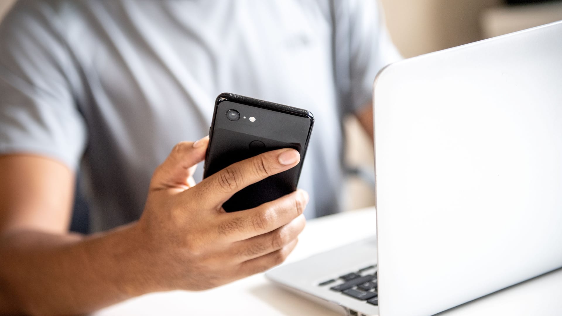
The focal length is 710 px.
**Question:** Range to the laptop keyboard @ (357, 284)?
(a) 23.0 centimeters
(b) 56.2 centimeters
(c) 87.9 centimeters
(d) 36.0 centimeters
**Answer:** b

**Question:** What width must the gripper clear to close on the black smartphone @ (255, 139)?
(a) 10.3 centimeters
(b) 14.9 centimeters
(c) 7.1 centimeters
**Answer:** c

